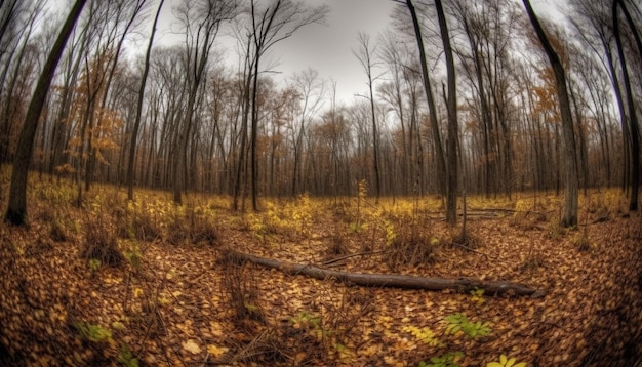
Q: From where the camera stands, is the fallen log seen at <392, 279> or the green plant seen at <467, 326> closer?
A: the green plant
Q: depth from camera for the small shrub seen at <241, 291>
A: 3.06 m
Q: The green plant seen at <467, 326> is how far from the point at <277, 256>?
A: 2.11 m
